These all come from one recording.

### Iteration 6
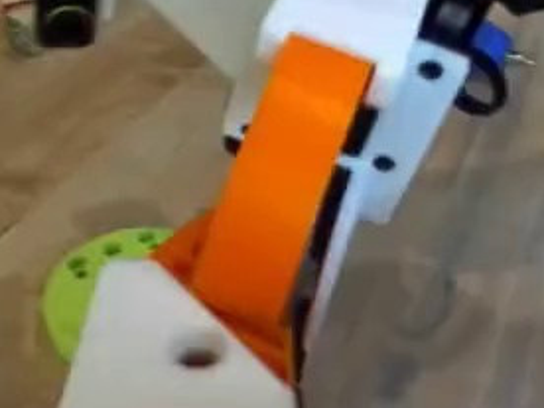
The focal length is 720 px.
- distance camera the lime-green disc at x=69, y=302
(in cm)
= 35.9

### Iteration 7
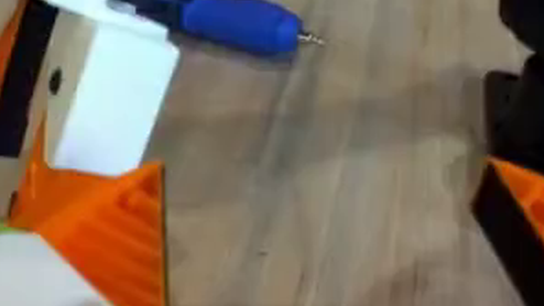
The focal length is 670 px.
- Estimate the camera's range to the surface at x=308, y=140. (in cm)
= 49.8
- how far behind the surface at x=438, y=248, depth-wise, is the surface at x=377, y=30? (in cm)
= 23.1

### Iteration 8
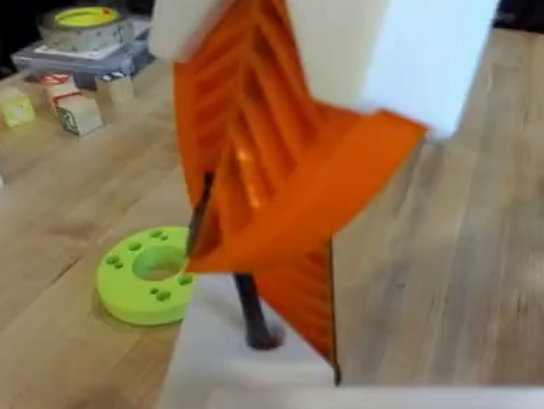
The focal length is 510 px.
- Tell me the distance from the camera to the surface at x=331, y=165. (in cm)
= 11.0
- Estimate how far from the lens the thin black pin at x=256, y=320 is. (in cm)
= 11.4

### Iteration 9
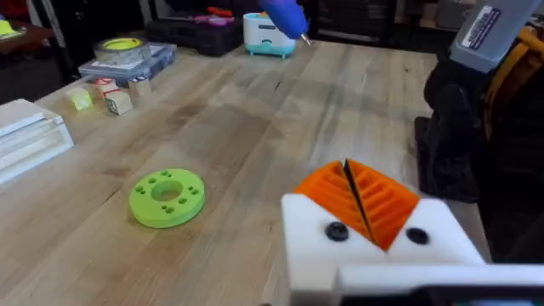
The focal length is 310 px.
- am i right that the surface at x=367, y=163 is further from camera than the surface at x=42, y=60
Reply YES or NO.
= NO
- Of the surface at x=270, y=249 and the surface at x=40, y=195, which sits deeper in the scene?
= surface at x=40, y=195
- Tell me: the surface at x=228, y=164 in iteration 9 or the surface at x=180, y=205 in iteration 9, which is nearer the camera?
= surface at x=180, y=205 in iteration 9
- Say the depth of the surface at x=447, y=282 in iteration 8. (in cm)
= 38.7
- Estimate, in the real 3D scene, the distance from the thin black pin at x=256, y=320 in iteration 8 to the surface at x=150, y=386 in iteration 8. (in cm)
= 24.3
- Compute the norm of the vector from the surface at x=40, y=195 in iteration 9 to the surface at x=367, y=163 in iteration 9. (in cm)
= 44.8
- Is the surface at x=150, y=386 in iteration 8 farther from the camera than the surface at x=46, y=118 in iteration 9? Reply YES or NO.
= NO
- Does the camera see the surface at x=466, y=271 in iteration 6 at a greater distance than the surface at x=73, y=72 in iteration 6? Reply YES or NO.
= NO
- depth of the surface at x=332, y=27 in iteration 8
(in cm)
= 10.2
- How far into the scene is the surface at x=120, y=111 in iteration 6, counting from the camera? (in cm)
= 52.7
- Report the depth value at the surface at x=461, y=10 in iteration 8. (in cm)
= 9.8
